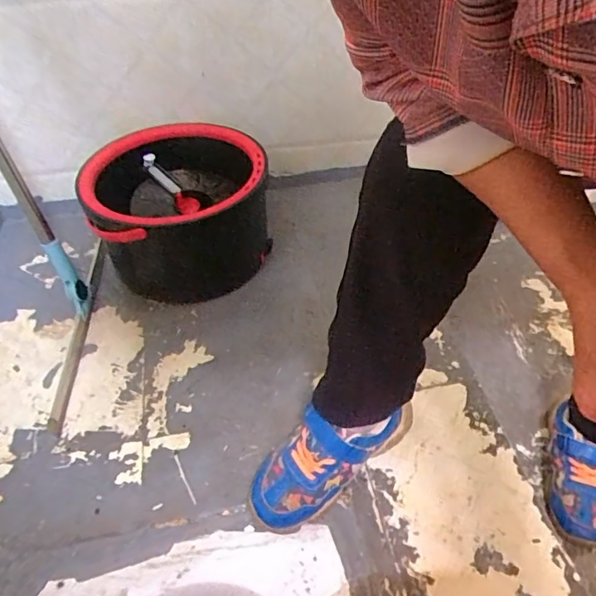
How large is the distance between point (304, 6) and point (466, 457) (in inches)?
29.67

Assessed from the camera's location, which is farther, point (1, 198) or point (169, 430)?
point (1, 198)

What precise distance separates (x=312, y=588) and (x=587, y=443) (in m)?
0.48

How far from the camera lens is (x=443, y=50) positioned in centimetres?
23.4

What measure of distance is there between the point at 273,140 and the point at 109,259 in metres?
0.39

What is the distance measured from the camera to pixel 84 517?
24.56 inches

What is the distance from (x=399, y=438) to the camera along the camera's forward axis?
678 mm

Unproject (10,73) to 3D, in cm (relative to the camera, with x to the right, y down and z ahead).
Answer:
(-48.1, -37.6, 83.3)

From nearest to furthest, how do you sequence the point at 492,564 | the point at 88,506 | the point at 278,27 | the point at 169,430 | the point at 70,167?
1. the point at 492,564
2. the point at 88,506
3. the point at 169,430
4. the point at 278,27
5. the point at 70,167

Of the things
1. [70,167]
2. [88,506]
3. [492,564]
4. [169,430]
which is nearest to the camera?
[492,564]

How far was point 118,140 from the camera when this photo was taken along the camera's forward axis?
880 millimetres

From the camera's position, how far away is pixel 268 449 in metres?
0.68

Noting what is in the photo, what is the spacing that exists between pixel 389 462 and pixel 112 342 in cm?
46.9

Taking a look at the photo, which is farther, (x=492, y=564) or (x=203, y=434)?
(x=203, y=434)

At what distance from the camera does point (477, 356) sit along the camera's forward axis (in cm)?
96.4

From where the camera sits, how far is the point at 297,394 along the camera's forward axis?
740 mm

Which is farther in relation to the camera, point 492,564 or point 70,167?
point 70,167

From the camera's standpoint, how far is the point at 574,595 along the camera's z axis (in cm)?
54.7

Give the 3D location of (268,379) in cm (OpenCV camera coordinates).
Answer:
(-4.4, 12.3, 75.2)

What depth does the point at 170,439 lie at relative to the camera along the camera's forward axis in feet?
2.27

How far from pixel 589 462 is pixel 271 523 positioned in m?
0.51

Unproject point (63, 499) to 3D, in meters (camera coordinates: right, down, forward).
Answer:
(-0.298, 0.256, 0.637)

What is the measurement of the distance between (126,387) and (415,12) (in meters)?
0.67
